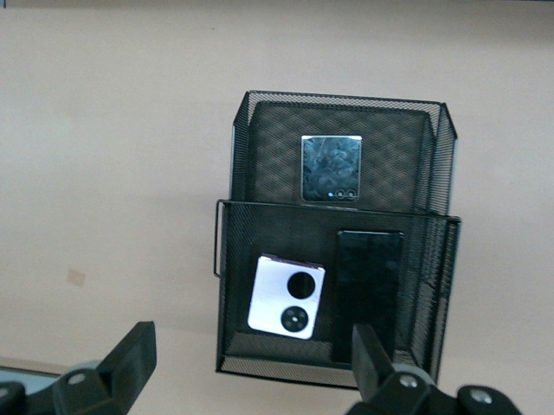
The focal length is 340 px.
open gripper how much for the phone at (331, 157), in metres? Answer in JSON. Answer: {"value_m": 0.071}
